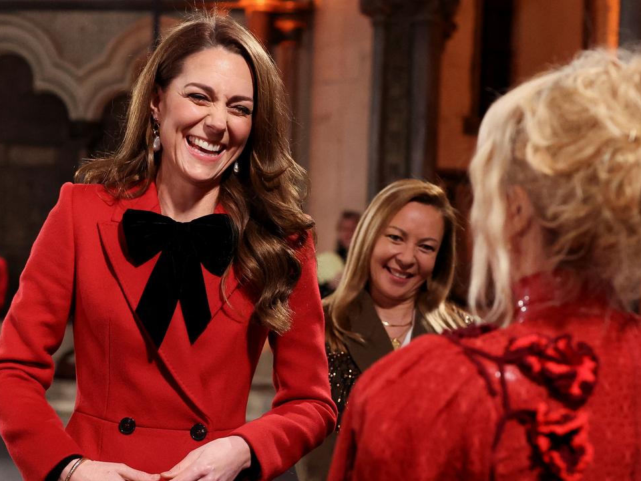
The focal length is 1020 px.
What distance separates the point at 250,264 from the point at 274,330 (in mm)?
145

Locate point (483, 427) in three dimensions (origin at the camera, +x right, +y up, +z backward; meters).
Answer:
(0.19, -0.22, -1.22)

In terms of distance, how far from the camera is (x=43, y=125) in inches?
472

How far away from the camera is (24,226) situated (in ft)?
39.1

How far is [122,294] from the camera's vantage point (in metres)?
2.03

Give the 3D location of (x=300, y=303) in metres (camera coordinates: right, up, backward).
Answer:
(-0.04, -0.13, -2.13)

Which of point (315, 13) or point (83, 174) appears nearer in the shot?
point (83, 174)

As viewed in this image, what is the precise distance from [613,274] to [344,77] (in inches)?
367

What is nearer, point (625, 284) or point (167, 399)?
point (625, 284)

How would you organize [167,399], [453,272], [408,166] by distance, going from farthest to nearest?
[408,166] > [453,272] > [167,399]

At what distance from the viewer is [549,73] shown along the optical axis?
1327mm

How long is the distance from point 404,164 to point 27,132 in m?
4.79

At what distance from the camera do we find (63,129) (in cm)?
1198

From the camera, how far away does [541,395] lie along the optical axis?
124 centimetres

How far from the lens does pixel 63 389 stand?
8891 mm

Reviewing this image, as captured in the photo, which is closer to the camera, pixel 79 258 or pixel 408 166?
pixel 79 258

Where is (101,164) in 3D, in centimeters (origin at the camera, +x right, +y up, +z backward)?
(-47, 17, -221)

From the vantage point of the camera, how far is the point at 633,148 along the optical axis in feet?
3.98

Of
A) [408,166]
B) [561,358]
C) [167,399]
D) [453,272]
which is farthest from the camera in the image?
[408,166]

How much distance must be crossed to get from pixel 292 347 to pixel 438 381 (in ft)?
2.95

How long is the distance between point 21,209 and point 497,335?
37.1 ft

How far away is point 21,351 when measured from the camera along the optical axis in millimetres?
1954

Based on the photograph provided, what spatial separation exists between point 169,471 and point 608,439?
913 mm
